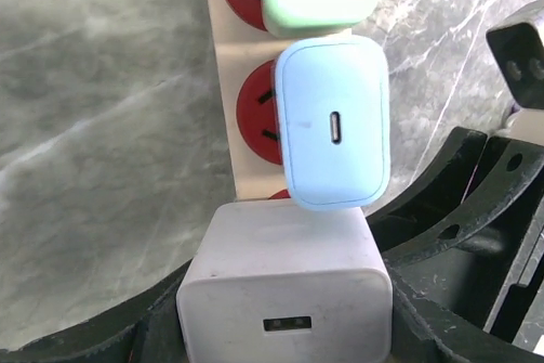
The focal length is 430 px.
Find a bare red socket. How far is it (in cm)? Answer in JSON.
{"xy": [255, 107], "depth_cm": 14.2}
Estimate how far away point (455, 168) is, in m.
0.195
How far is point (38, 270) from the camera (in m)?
0.154
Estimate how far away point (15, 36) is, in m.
0.128
